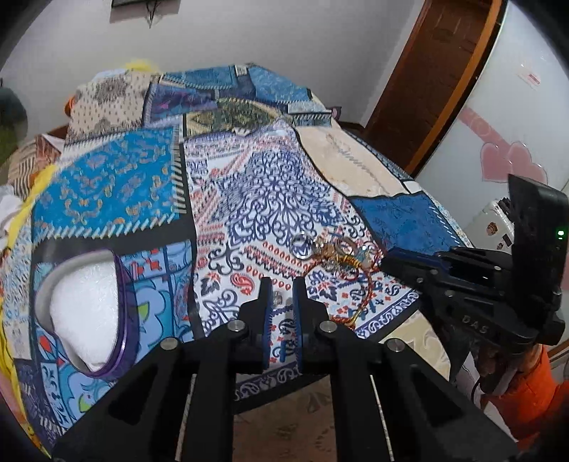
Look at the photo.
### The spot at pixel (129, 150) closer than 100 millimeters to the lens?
no

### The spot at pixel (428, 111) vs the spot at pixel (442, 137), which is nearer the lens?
In the depth comparison of the spot at pixel (428, 111) and the spot at pixel (442, 137), the closer one is the spot at pixel (442, 137).

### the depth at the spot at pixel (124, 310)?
In camera coordinates, the spot at pixel (124, 310) has a depth of 115 millimeters.

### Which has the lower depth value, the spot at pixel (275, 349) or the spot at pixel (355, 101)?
Of the spot at pixel (275, 349) and the spot at pixel (355, 101), the lower depth value goes to the spot at pixel (275, 349).

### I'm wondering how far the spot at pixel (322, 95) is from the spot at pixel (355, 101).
The vector from the spot at pixel (355, 101) to the spot at pixel (322, 95) has a length of 431 millimeters.

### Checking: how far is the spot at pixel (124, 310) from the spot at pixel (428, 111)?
The actual distance between the spot at pixel (124, 310) and the spot at pixel (428, 111) is close to 2045 millimeters.

